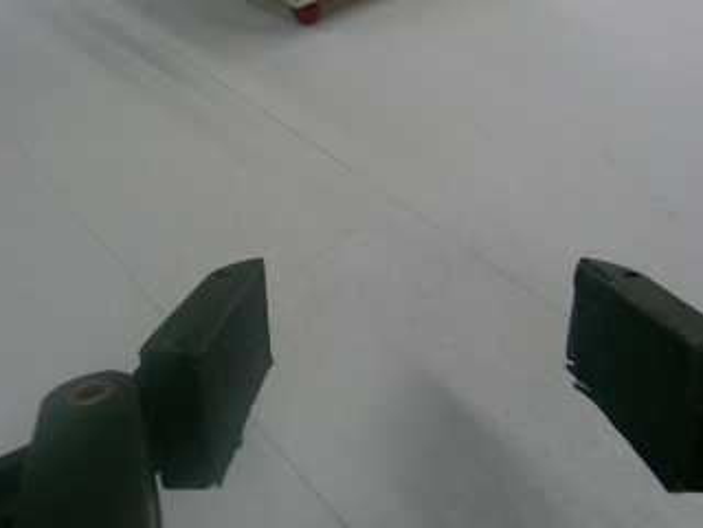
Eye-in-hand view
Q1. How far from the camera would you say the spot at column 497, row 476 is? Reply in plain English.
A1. Estimated at 0.127 metres.

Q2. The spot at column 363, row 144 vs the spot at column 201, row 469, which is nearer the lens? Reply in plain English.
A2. Should be the spot at column 201, row 469.

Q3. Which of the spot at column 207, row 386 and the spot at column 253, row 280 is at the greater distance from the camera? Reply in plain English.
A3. The spot at column 253, row 280.

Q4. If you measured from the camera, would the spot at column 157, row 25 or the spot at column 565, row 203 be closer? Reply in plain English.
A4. The spot at column 565, row 203, I think.

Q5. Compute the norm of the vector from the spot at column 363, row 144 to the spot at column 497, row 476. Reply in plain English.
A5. Just about 0.146 metres.

